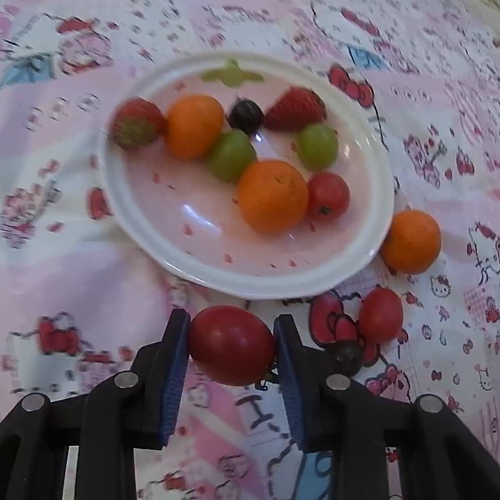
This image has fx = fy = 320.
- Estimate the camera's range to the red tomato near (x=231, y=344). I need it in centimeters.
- It's about 10 centimeters away.
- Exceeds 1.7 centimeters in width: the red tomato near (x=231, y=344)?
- Yes.
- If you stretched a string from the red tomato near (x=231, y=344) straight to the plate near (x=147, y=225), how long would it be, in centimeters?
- approx 9 centimeters
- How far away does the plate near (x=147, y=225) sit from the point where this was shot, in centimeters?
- Estimated at 17 centimeters.
